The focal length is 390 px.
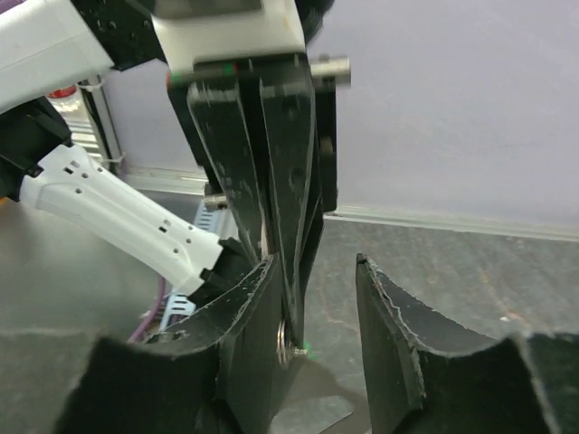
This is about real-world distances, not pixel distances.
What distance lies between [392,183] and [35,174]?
1.859 ft

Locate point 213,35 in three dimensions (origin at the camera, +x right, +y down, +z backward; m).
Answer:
(-0.030, -0.072, -0.157)

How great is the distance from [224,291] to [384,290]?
0.345 meters

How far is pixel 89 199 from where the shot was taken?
0.403 meters

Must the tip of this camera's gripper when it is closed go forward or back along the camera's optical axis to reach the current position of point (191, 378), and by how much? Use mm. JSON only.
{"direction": "back", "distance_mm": 99}

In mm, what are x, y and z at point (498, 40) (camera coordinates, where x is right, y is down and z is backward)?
(301, -255, -538)

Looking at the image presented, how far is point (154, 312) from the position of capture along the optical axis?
1.815 ft

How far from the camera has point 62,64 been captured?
0.921 feet

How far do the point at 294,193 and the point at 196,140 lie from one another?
2.06 inches

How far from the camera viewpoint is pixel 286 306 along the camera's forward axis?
0.183 metres

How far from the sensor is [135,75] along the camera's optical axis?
631 mm

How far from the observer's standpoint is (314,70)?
0.173 meters

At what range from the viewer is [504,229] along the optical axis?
0.732 meters

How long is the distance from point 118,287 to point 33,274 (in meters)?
0.123

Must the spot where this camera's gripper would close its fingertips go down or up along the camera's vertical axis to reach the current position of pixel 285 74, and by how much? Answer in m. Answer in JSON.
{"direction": "up", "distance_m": 0.075}

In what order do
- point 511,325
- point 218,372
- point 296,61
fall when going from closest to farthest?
point 218,372
point 296,61
point 511,325

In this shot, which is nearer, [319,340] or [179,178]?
[319,340]

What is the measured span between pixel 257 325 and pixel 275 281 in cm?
3.3

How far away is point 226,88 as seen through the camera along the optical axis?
158 mm

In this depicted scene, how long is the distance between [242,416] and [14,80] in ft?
1.086

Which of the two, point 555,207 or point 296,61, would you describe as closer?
point 296,61

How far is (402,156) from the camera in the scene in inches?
27.54

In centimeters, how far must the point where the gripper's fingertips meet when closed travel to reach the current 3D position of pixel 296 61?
8.3

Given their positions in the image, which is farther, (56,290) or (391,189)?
(391,189)

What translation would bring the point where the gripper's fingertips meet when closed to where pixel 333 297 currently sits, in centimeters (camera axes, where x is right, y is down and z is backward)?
(5.7, 10.7, -44.7)

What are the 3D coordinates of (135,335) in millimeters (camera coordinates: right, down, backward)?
(-200, 155, -526)

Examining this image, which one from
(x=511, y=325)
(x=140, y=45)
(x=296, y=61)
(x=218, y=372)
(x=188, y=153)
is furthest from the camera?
(x=188, y=153)
